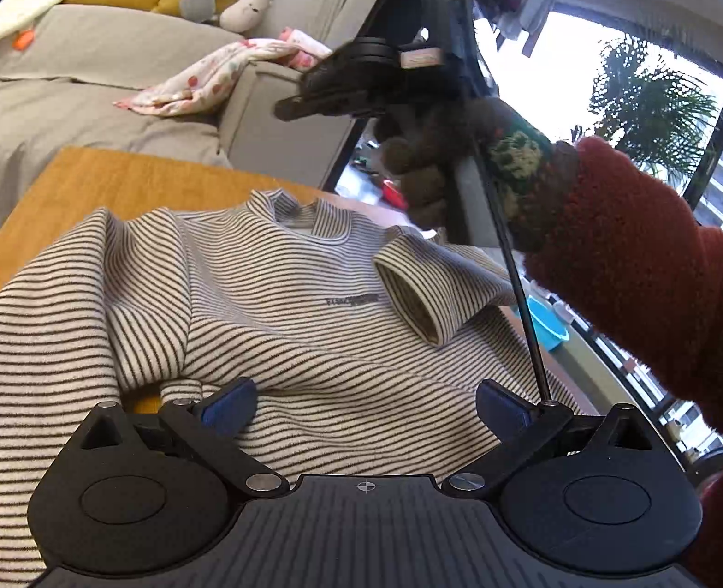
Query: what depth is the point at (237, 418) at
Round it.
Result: Approx. 12 cm
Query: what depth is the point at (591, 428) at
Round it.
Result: Approx. 8 cm
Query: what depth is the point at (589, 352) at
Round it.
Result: Approx. 169 cm
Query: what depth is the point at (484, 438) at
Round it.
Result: Approx. 16 cm
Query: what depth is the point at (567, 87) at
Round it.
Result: Approx. 163 cm
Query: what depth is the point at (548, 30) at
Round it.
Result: Approx. 161 cm
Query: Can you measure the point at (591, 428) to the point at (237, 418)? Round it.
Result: Approx. 12 cm
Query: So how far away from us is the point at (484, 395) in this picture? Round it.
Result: Approx. 13 cm
